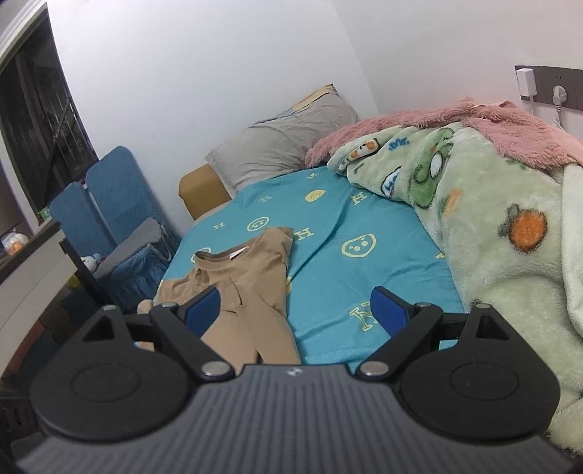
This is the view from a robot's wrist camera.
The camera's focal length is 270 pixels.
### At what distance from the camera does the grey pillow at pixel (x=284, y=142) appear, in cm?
The depth is 110 cm.

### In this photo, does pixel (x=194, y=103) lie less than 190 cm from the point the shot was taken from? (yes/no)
Yes.

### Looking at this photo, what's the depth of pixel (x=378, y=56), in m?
0.94 m.

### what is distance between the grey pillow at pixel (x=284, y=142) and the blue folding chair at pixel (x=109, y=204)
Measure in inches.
That's roughly 40 in.

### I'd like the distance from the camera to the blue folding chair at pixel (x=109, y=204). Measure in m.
1.24 m or so.

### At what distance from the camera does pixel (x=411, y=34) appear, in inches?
Maybe 27 in.

